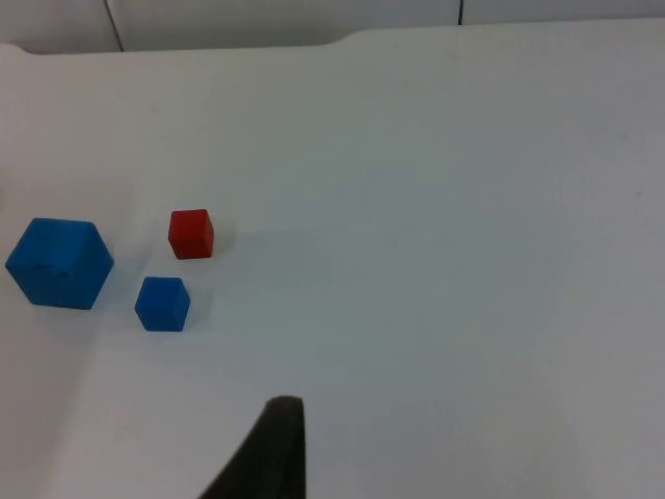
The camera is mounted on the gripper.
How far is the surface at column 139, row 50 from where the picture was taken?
Looks like 0.764 m.
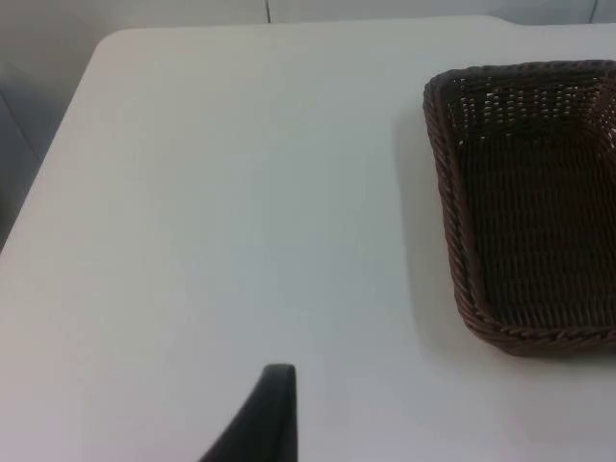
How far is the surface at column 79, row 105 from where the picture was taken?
Looks like 0.652 m.
